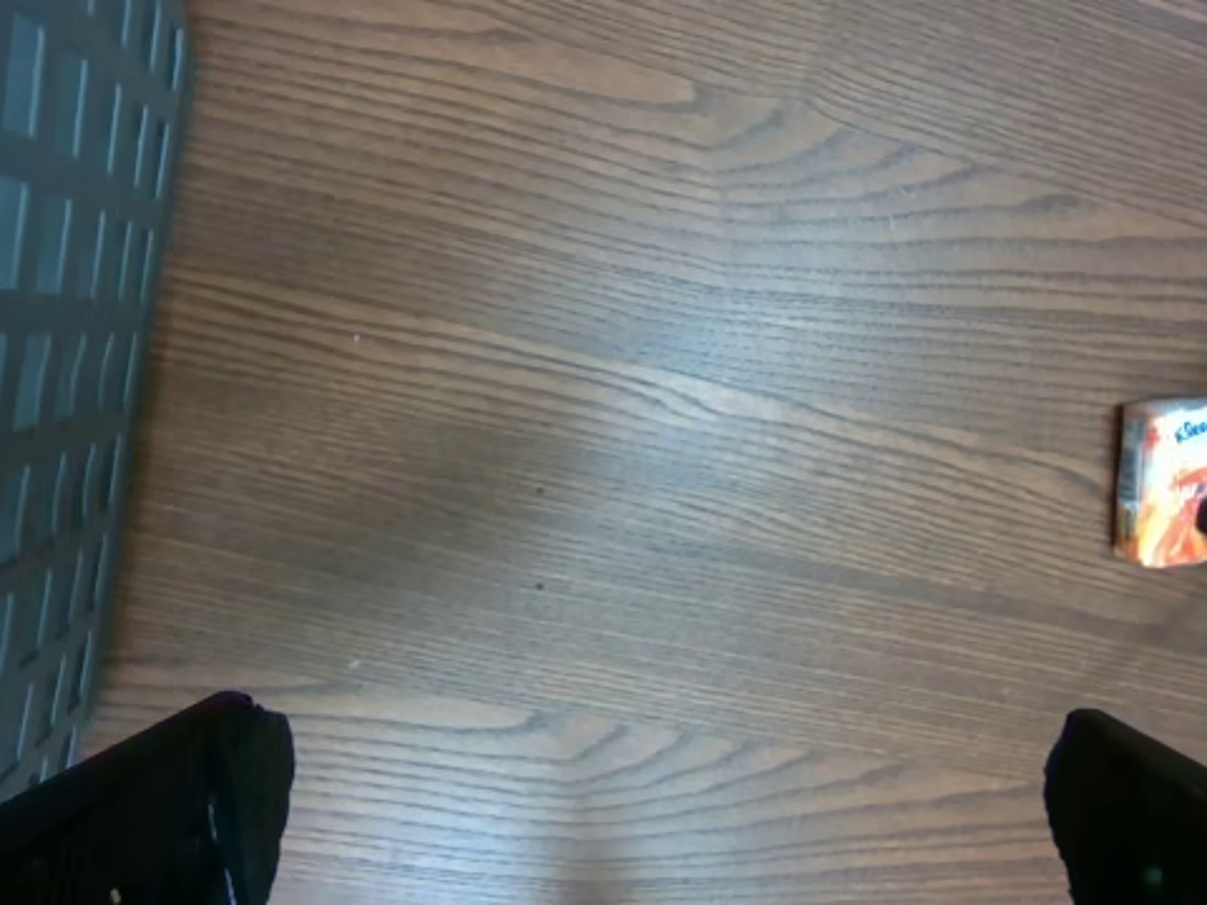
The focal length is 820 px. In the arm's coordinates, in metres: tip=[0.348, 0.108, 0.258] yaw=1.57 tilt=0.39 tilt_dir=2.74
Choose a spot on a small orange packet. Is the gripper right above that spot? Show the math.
Small orange packet: pixel (1185, 436)
Going straight down, the gripper lands at: (562, 471)
Error right in the image: about 0.289 m
Error up in the image: about 0.018 m
Image right, in the arm's axes = (cos(yaw), sin(yaw)) = (cos(1.57), sin(1.57)) = (0.001, 1.000)
Image up, in the arm's axes = (-sin(yaw), cos(yaw)) = (-1.000, 0.001)
Move = error right * image right + error up * image up = 0.289 * (0.001, 1.000) + 0.018 * (-1.000, 0.001) = (-0.018, 0.289) m
Target = tip + move = (0.348, 0.108) + (-0.018, 0.289) = (0.330, 0.397) m
Distance to move = sqrt((-0.018)^2 + 0.289^2) = 0.290 m
Lined up (within 0.02 m)? 0.290 >= 0.02, so no
